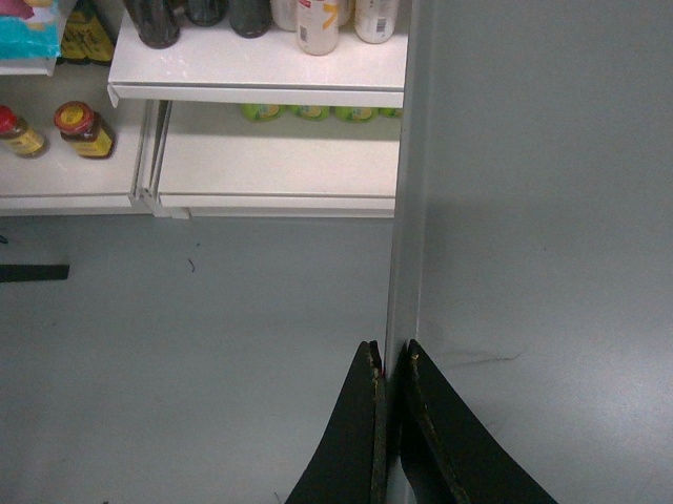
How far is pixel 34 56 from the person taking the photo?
56.4 cm

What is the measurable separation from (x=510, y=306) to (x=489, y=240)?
0.02 m

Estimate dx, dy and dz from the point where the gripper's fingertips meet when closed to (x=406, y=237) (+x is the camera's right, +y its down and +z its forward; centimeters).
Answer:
(0.7, -2.9, 1.0)

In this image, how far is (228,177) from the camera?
86.8cm

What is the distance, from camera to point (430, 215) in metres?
0.12

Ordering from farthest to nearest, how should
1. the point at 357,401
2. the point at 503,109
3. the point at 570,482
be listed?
the point at 503,109 → the point at 570,482 → the point at 357,401

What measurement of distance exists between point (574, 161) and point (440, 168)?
1.39 inches

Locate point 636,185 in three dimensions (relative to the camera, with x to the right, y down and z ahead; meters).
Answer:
(0.083, -0.022, 0.121)

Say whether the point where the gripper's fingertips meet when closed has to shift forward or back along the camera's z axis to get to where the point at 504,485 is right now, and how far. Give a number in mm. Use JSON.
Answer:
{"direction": "back", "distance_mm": 39}

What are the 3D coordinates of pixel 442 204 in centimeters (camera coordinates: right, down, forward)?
(2.7, -1.6, 12.0)

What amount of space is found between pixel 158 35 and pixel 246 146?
0.941 feet

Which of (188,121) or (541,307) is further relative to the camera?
(188,121)

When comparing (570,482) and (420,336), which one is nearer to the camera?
(570,482)

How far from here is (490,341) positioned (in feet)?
0.34

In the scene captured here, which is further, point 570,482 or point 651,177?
point 651,177

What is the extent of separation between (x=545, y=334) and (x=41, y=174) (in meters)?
1.00

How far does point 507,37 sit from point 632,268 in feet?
0.26

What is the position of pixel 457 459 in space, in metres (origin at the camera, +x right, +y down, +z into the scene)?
(0.017, 0.031, 0.066)

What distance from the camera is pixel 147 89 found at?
2.137 feet

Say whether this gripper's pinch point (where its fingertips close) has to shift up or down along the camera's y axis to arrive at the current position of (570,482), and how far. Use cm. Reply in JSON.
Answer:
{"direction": "down", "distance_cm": 2.9}

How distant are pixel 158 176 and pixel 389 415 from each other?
0.90 m

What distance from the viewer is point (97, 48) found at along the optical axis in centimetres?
88.3

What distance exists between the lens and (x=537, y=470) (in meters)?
0.09

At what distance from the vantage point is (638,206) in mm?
120

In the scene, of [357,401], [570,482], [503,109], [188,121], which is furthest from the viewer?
[188,121]

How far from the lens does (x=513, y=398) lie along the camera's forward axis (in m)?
0.10

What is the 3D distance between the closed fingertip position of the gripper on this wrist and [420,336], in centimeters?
2.5
